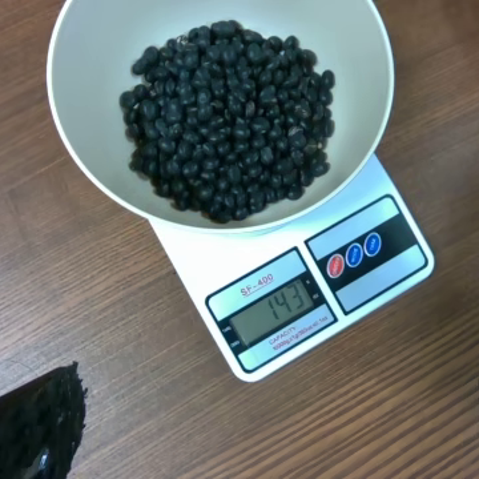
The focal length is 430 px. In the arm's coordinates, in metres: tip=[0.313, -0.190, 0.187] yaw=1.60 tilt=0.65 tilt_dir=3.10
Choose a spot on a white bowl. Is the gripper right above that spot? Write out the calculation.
White bowl: at (108, 28)
Going straight down, the gripper lands at: (276, 346)
Offset right in the image ≈ -0.096 m
Offset up in the image ≈ 0.174 m
Image right, in the arm's axes = (cos(yaw), sin(yaw)) = (cos(1.60), sin(1.60)) = (-0.029, 1.000)
Image up, in the arm's axes = (-sin(yaw), cos(yaw)) = (-1.000, -0.029)
Move = offset right · image right + offset up · image up = -0.096 · (-0.029, 1.000) + 0.174 · (-1.000, -0.029) = (-0.171, -0.101) m
Goal = tip + move = (0.313, -0.190) + (-0.171, -0.101) = (0.142, -0.291) m
Distance to move = √((-0.171)² + (-0.101)²) = 0.199 m
Lined up (within 0.02 m)? 0.199 ≥ 0.02, so no
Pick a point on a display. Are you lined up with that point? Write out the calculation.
Display: at (288, 301)
Going straight down, the gripper lands at: (276, 346)
Offset right in the image ≈ 0.007 m
Offset up in the image ≈ 0.029 m
Image right, in the arm's axes = (cos(yaw), sin(yaw)) = (cos(1.60), sin(1.60)) = (-0.029, 1.000)
Image up, in the arm's axes = (-sin(yaw), cos(yaw)) = (-1.000, -0.029)
Move = offset right · image right + offset up · image up = 0.007 · (-0.029, 1.000) + 0.029 · (-1.000, -0.029) = (-0.029, 0.006) m
Goal = tip + move = (0.313, -0.190) + (-0.029, 0.006) = (0.284, -0.184) m
Distance to move = √((-0.029)² + 0.006²) = 0.030 m
Lined up (within 0.02 m)? 0.030 ≥ 0.02, so no
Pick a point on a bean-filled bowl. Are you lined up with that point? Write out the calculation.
Bean-filled bowl: at (222, 95)
Going straight down, the gripper lands at: (276, 346)
Offset right in the image ≈ -0.035 m
Offset up in the image ≈ 0.148 m
Image right, in the arm's axes = (cos(yaw), sin(yaw)) = (cos(1.60), sin(1.60)) = (-0.029, 1.000)
Image up, in the arm's axes = (-sin(yaw), cos(yaw)) = (-1.000, -0.029)
Move = offset right · image right + offset up · image up = -0.035 · (-0.029, 1.000) + 0.148 · (-1.000, -0.029) = (-0.147, -0.039) m
Goal = tip + move = (0.313, -0.190) + (-0.147, -0.039) = (0.166, -0.229) m
Distance to move = √((-0.147)² + (-0.039)²) = 0.152 m
Lined up (within 0.02 m)? 0.152 ≥ 0.02, so no
